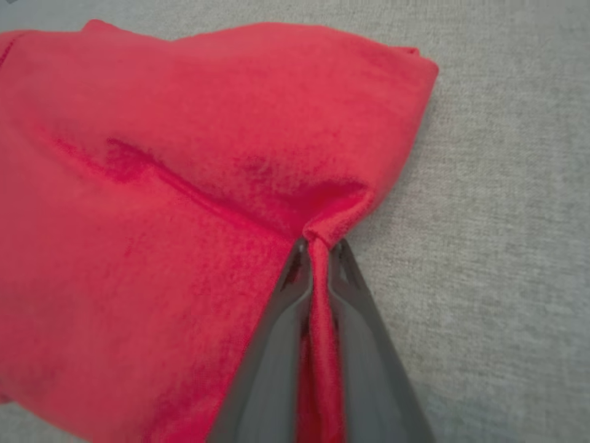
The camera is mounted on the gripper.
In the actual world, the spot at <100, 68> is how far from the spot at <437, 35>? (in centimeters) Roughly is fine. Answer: 15 cm.
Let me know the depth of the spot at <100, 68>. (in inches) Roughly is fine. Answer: 5 in.
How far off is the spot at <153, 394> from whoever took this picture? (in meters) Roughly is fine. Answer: 0.09 m.
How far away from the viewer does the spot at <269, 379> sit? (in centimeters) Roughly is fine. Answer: 6 cm.
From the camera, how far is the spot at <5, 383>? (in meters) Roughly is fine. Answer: 0.10 m.
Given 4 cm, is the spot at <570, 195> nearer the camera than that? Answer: No.
